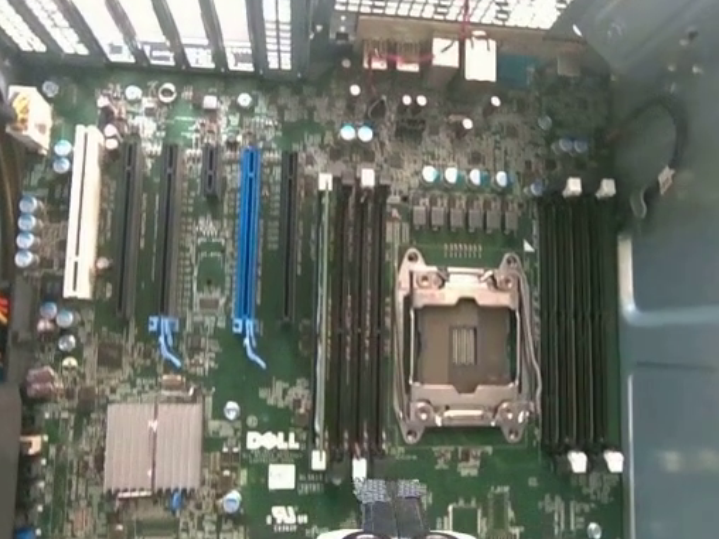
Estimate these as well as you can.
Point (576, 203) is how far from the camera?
Approximately 312 mm
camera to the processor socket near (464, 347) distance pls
Approximately 297 mm
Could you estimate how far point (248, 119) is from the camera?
Approximately 303 mm
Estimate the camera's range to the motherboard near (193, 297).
Approximately 286 mm
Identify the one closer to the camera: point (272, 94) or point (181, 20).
Point (181, 20)
